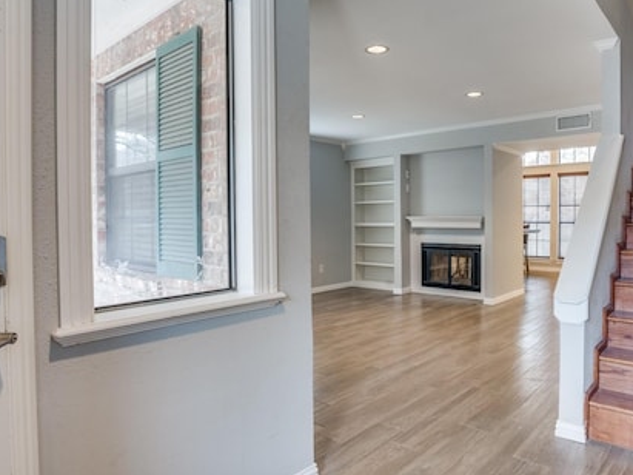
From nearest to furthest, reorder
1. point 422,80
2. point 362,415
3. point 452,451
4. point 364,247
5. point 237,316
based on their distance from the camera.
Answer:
point 237,316 < point 452,451 < point 362,415 < point 422,80 < point 364,247

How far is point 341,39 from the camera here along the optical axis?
3.01m

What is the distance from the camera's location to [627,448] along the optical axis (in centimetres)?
225

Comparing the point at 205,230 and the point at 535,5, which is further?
the point at 535,5

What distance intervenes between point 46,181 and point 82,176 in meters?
0.09

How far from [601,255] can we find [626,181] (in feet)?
3.04

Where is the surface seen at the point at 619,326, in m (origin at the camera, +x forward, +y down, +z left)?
(2.63, 0.51, -1.76)

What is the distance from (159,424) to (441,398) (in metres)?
1.98

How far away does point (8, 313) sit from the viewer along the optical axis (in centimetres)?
114

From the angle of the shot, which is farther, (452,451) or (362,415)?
(362,415)

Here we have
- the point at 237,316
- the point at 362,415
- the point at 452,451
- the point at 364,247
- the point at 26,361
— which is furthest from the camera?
the point at 364,247

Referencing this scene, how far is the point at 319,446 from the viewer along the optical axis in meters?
2.39

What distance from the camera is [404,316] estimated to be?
526 centimetres

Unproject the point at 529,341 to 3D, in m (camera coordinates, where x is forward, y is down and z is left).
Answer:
(4.15, 0.94, -1.93)

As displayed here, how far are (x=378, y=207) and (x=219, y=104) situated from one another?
575cm

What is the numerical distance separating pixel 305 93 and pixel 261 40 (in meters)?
0.27

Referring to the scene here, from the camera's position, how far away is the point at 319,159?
6.90 meters

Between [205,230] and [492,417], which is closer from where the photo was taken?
[205,230]

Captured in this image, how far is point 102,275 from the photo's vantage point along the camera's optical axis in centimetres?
157

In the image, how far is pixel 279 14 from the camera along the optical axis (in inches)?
69.8

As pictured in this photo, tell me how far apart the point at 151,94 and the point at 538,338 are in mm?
3903

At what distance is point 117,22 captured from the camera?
1670 mm

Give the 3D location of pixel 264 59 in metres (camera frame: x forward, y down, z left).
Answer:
(1.72, -0.67, 0.19)
